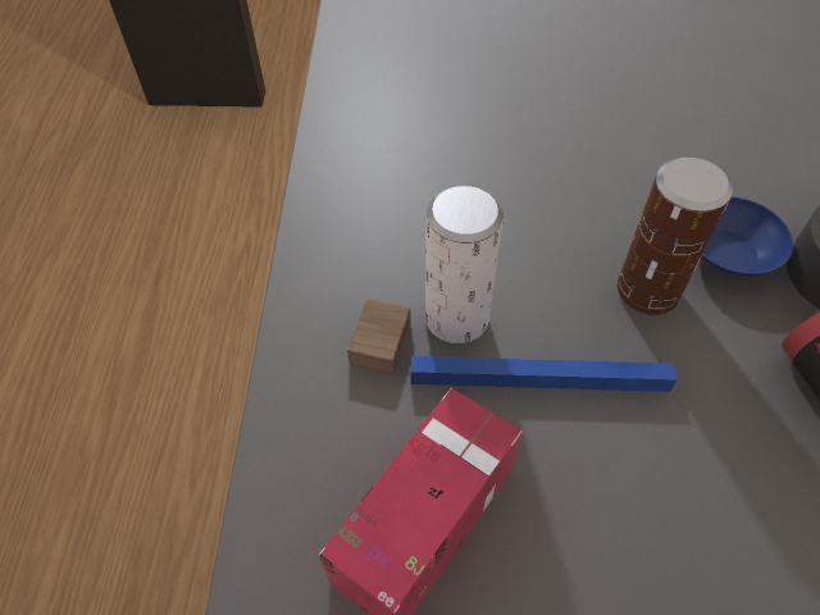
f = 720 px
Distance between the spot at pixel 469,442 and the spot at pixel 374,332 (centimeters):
14 cm
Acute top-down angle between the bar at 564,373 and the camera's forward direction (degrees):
87°
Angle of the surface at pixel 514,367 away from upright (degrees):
90°
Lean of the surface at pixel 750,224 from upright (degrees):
44°
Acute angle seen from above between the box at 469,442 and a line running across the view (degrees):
54°
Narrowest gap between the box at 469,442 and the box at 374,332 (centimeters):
6 cm
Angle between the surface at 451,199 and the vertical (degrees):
90°
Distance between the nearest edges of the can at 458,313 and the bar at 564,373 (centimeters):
2 cm
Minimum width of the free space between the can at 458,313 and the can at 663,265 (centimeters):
11 cm
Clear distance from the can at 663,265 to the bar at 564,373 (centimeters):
6 cm
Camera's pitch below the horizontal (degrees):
54°
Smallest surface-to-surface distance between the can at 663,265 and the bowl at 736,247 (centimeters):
2 cm
